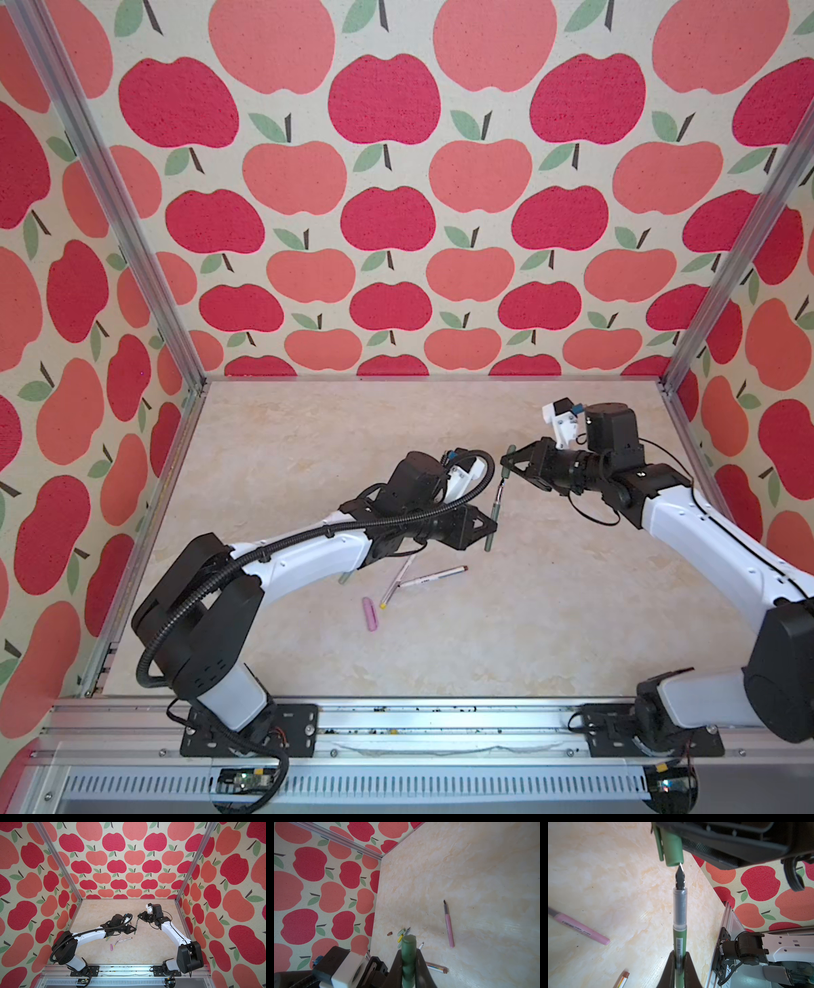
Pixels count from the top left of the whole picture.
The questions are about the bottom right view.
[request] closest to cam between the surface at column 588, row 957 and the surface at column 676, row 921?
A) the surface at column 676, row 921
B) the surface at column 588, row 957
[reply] A
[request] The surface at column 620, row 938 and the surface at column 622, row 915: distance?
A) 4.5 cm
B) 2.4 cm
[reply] A
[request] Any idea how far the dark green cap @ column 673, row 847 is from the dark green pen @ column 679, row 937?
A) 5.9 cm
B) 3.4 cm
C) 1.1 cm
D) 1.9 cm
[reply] A
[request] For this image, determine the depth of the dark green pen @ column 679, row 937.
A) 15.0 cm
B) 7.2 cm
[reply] B
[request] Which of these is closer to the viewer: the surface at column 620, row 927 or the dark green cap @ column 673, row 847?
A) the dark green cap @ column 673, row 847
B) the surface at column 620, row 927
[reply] A
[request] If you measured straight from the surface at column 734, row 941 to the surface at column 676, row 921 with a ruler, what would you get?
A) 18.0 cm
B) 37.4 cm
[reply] B
